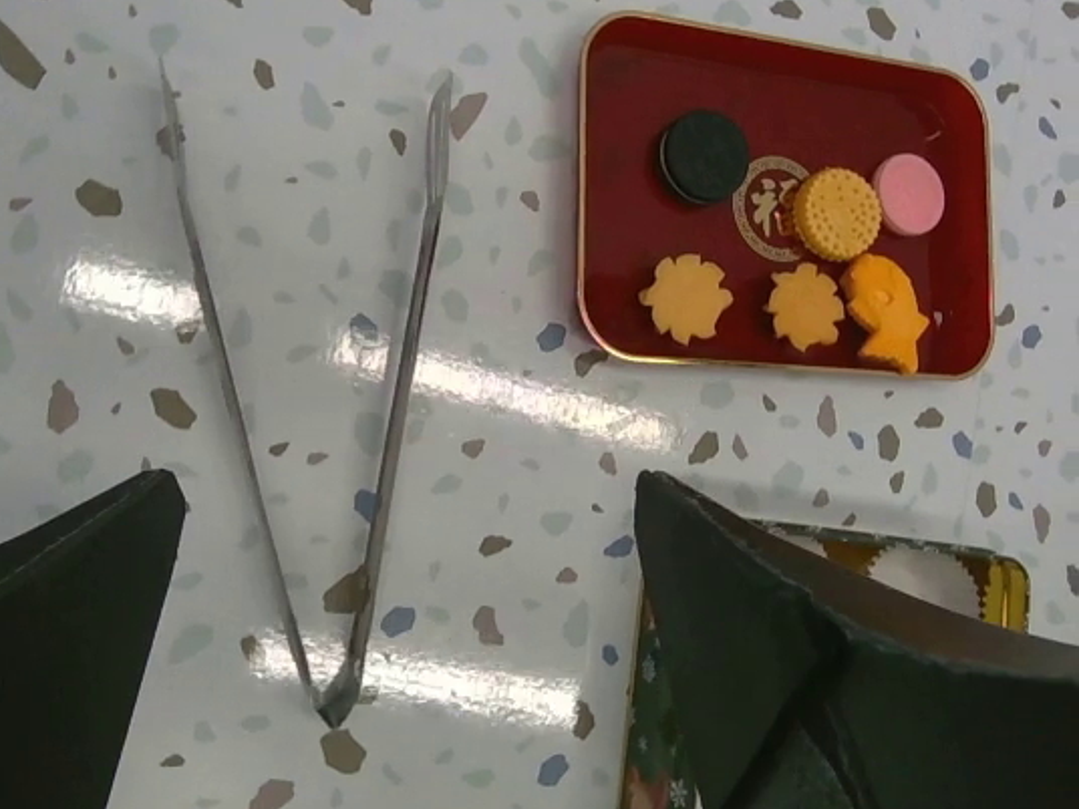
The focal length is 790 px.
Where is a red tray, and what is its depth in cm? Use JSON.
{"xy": [812, 107], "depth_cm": 41.6}
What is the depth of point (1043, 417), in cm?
44.1
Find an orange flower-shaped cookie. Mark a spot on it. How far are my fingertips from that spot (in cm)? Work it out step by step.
Where the fingertips would meet: at (404, 484), depth ≈ 14.8 cm
Orange flower-shaped cookie: at (687, 298), depth ≈ 36.9 cm
Forward = object depth − fingertip depth = 36.9 − 14.8 = 22.1 cm
Right of the fingertips ≈ 12.1 cm
Down from the fingertips ≈ -5.1 cm
Distance = √(forward² + right² + down²) = √(22.1² + 12.1² + (-5.1)²) = 25.7 cm
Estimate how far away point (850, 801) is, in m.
0.07
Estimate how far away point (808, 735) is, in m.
0.08
